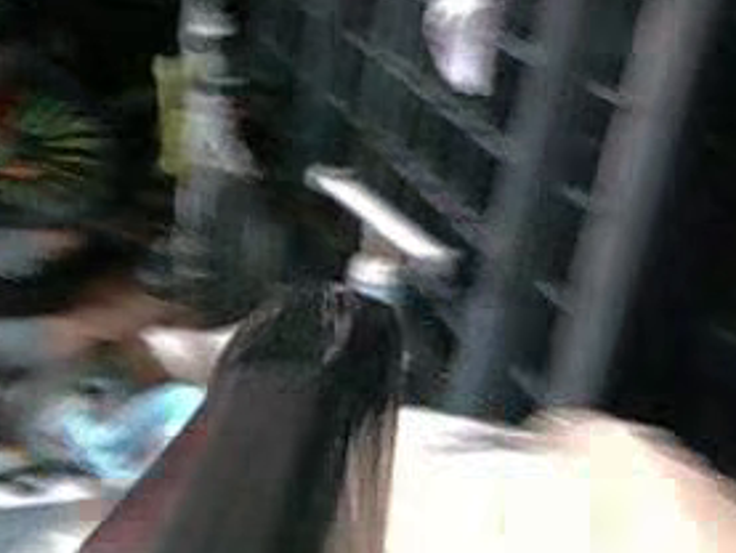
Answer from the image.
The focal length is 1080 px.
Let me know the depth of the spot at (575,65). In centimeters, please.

118.9 centimeters

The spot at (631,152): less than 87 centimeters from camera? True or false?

false

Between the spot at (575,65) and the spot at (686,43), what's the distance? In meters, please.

0.174 meters

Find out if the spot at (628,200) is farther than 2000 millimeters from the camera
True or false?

false

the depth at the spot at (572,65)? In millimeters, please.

1188 millimeters

